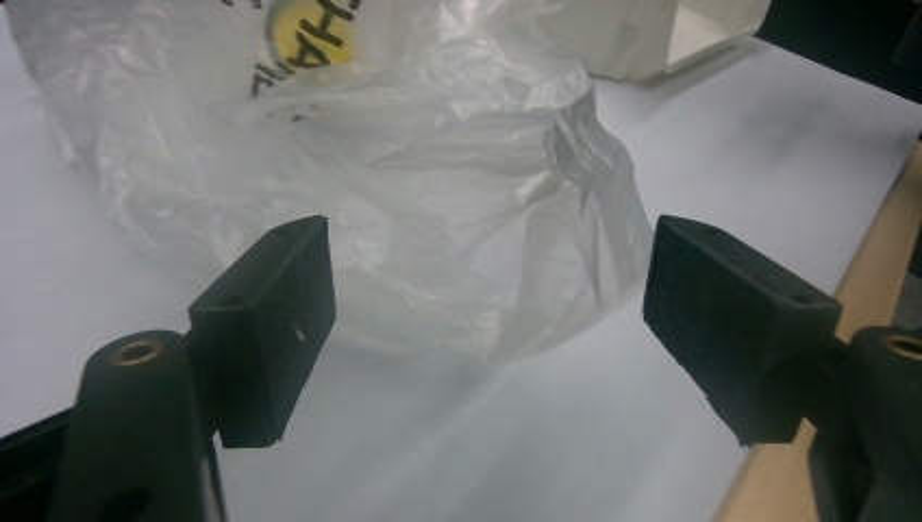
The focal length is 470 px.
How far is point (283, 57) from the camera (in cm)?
28.7
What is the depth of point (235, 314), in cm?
7.1
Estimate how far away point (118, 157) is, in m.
0.184
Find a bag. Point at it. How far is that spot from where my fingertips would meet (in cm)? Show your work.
Where the fingertips would meet: pixel (482, 240), depth ≈ 10.8 cm
Bag: pixel (435, 218), depth ≈ 24.1 cm
Ahead = object depth − fingertip depth = 24.1 − 10.8 = 13.3 cm
Right of the fingertips ≈ -1.8 cm
Down from the fingertips ≈ -1.7 cm
Straight-line distance = √(ahead² + right² + down²) = √(13.3² + (-1.8)² + (-1.7)²) = 13.5 cm
